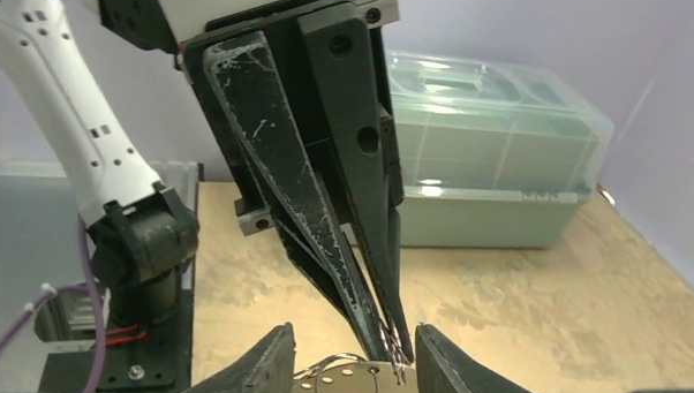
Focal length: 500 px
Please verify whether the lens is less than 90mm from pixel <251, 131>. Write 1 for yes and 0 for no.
0
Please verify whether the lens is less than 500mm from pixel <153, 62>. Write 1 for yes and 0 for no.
0
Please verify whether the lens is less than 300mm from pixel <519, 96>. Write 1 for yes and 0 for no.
0
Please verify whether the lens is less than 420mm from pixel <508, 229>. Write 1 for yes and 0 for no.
0
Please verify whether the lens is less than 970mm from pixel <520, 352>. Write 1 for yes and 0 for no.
1
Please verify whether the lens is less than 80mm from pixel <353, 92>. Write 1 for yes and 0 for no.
0
